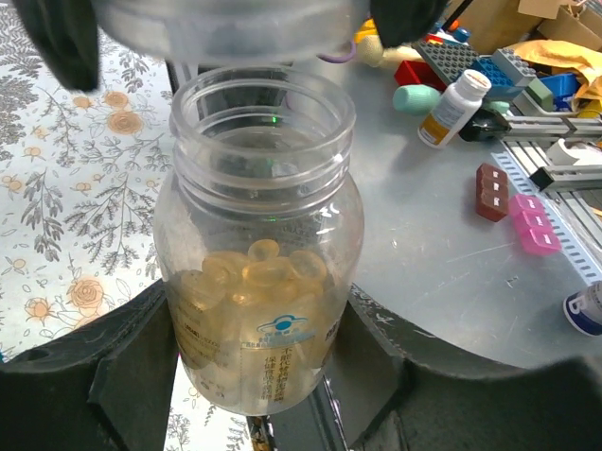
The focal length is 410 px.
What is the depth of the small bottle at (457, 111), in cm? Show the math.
Physical size ≈ 4.7 cm
Opposite edges: (441, 97), (467, 120)
Size in pixels = √((467 - 441)² + (120 - 97)²) = 35 px
Depth = focal length · physical size / size in pixels = 410 · 4.7 / 35 = 55.1 cm
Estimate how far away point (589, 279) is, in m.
0.53
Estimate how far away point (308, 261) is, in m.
0.08
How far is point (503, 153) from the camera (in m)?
0.64
